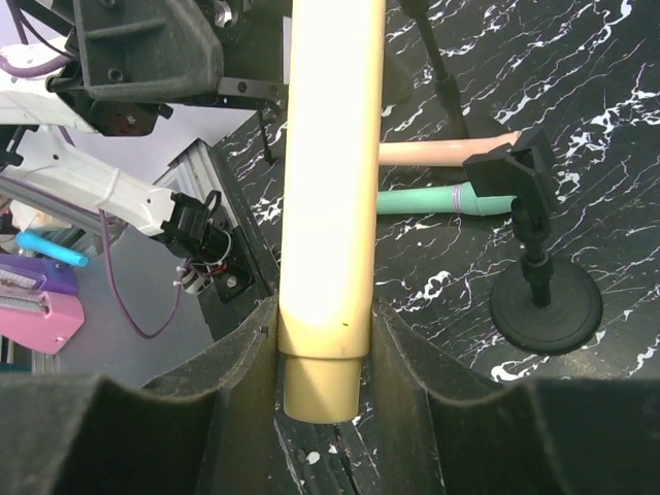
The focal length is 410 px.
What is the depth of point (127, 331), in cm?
76.8
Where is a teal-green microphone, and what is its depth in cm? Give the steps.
Location: (457, 198)
Endpoints: (445, 212), (446, 186)
Size in the image = √((446 - 445)² + (212 - 186)²) = 26 px
True size ≈ 3.3 cm
Depth = focal length · true size / size in the image = 410 · 3.3 / 26 = 52.0 cm
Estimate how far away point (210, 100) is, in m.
0.209
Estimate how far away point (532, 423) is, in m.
0.036
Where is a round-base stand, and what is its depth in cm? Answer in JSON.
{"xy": [555, 329], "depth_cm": 41.3}
